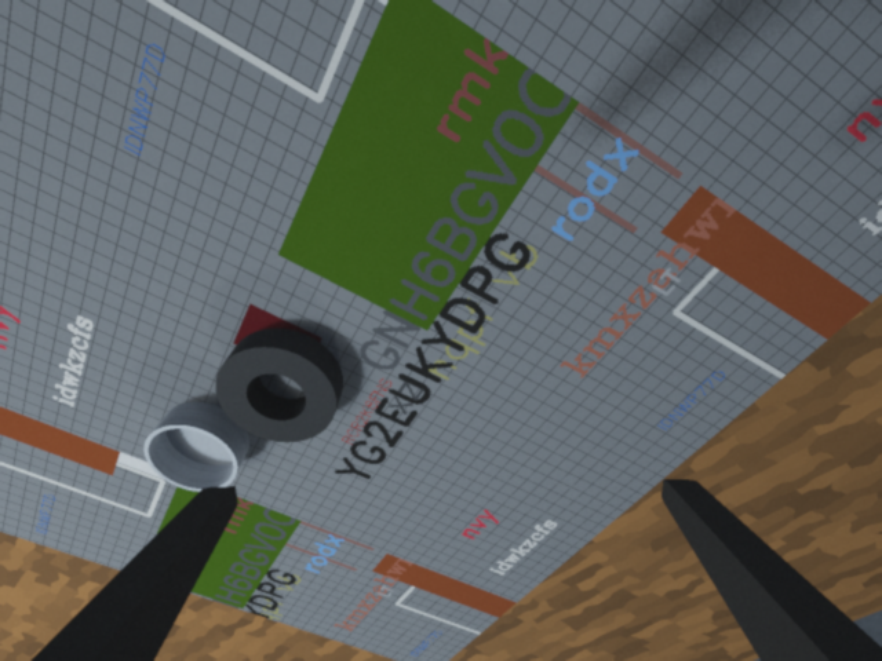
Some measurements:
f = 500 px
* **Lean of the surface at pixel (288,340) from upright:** 0°
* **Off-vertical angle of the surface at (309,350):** 0°
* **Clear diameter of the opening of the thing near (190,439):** 1.9 inches
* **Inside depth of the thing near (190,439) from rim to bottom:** 0.7 inches
